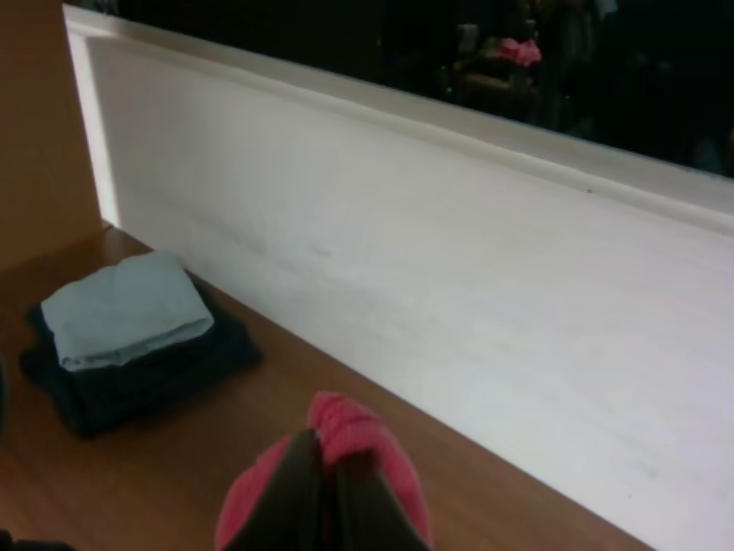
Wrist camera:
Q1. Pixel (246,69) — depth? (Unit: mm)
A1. 625 mm.

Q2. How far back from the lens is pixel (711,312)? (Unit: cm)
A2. 44.5 cm.

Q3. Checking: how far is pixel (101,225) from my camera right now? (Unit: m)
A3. 0.953 m.

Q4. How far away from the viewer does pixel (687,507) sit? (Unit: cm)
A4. 53.5 cm.

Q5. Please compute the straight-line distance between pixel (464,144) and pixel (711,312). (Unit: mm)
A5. 262 mm.

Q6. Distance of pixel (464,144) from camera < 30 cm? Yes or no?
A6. No.

